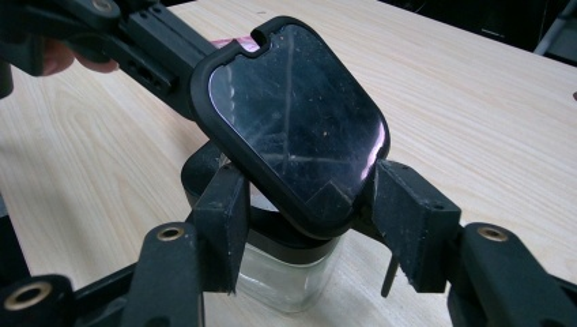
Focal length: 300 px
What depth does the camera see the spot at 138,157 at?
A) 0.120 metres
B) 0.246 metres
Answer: B
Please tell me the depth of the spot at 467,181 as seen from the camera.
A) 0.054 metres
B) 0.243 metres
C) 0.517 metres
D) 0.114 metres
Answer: B
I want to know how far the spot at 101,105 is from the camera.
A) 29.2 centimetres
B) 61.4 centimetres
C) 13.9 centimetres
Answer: A
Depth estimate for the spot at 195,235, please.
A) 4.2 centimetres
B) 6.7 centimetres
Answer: B
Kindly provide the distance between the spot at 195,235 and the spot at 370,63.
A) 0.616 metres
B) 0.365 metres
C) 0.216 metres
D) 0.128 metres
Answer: B
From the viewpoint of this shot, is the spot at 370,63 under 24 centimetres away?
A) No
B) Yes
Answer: A
